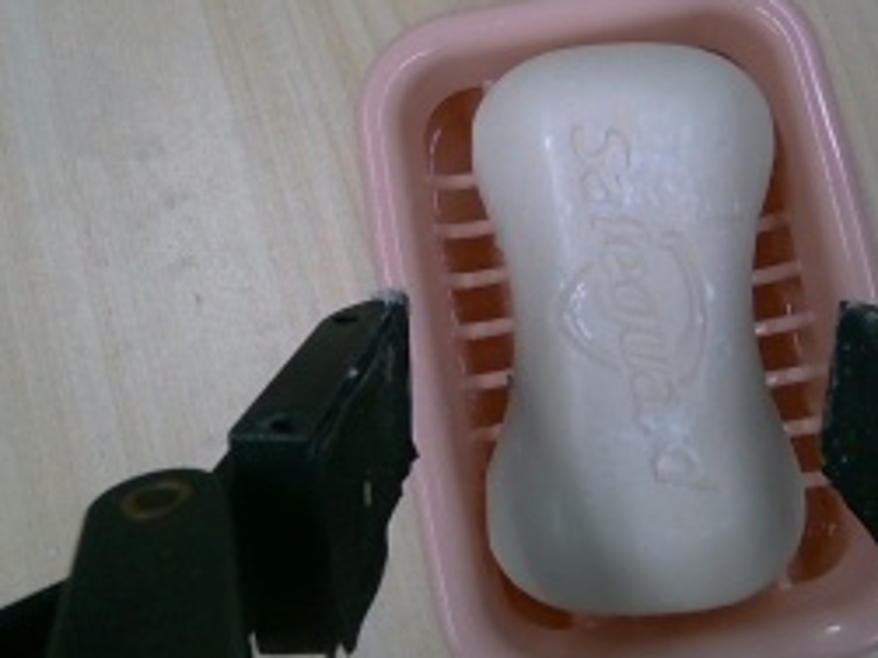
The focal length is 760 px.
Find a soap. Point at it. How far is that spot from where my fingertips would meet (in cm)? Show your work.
Where the fingertips would meet: at (604, 337), depth ≈ 11.2 cm
Soap: at (634, 309), depth ≈ 11.5 cm
Ahead = object depth − fingertip depth = 11.5 − 11.2 = 0.3 cm
Right of the fingertips ≈ 0.5 cm
Down from the fingertips ≈ -0.4 cm
Distance = √(ahead² + right² + down²) = √(0.3² + 0.5² + (-0.4)²) = 0.7 cm
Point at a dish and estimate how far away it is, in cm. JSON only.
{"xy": [400, 85], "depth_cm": 13.6}
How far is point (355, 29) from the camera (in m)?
0.172
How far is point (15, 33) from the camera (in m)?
0.173
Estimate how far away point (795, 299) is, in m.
0.145
